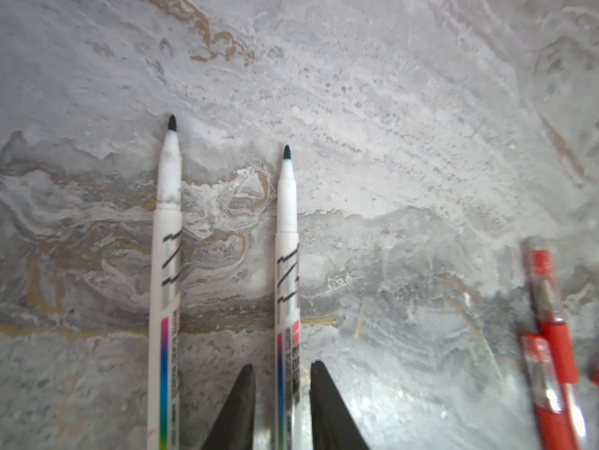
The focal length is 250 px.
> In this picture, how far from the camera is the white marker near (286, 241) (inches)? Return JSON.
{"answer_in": 4.0}
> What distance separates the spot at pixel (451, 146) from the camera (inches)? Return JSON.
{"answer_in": 5.5}
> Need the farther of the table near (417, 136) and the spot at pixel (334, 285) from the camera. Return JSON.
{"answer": "table near (417, 136)"}
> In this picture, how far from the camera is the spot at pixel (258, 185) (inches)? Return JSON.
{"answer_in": 4.3}
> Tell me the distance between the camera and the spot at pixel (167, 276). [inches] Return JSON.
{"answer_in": 3.4}
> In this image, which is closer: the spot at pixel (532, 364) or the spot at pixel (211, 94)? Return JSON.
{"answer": "spot at pixel (211, 94)"}
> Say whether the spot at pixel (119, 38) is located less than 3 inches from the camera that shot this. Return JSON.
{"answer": false}
